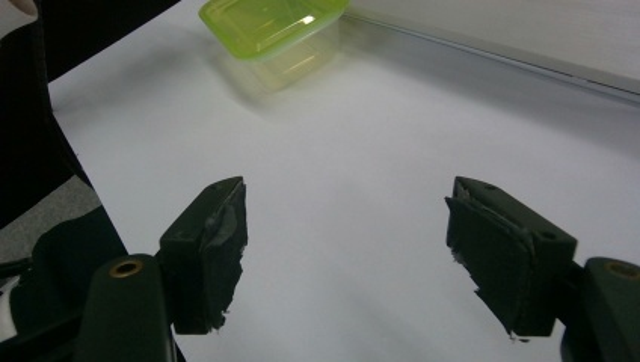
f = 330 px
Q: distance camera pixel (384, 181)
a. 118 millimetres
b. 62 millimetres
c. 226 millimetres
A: c. 226 millimetres
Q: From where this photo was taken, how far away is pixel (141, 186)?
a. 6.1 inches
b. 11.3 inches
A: b. 11.3 inches
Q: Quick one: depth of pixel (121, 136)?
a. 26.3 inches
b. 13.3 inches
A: b. 13.3 inches
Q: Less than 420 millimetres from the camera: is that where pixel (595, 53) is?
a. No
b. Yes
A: b. Yes
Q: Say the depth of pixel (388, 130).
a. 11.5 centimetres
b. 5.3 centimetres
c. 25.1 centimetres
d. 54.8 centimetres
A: c. 25.1 centimetres
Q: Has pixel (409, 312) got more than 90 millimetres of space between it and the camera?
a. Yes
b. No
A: a. Yes
